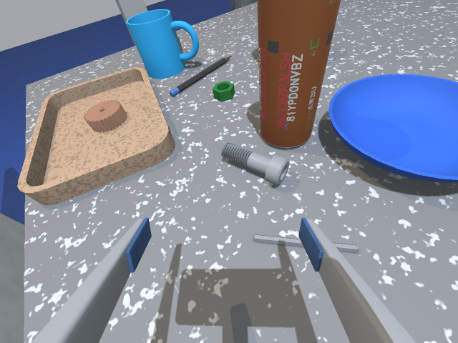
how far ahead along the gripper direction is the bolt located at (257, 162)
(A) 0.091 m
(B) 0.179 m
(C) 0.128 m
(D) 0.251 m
A
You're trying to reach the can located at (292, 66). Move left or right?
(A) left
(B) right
B
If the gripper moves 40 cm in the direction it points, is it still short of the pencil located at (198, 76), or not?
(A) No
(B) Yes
A
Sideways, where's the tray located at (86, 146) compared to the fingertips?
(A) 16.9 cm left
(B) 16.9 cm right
A
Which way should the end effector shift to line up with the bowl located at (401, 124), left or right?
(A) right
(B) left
A
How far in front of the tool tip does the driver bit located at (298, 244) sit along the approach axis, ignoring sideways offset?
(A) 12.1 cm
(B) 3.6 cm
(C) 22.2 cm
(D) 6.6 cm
B
